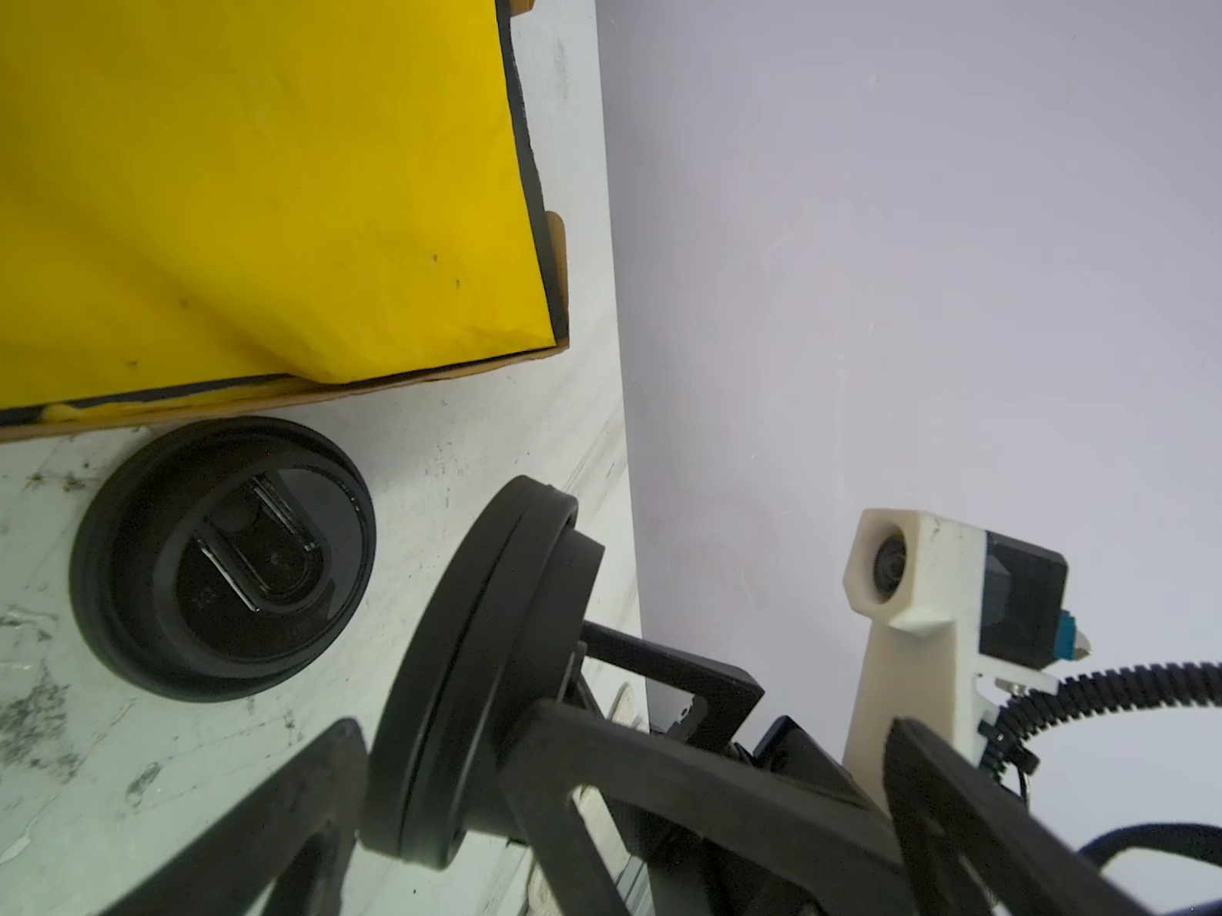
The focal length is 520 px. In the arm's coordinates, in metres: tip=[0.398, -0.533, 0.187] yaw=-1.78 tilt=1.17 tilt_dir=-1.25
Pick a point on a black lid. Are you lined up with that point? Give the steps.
Black lid: pixel (483, 687)
Spot straight below the gripper: (543, 733)
Offset right in the image ≈ -0.005 m
Offset up in the image ≈ 0.008 m
Image right, in the arm's axes = (cos(yaw), sin(yaw)) = (cos(-1.78), sin(-1.78)) = (-0.208, -0.978)
Image up, in the arm's axes = (-sin(yaw), cos(yaw)) = (0.978, -0.208)
Move = offset right × image right + offset up × image up = -0.005 × (-0.208, -0.978) + 0.008 × (0.978, -0.208) = (0.009, 0.003) m
Target = tip + move = (0.398, -0.533) + (0.009, 0.003) = (0.407, -0.530) m
Length of the move = √(0.009² + 0.003²) = 0.009 m
Lined up (within 0.02 m)? 0.009 < 0.02, so yes
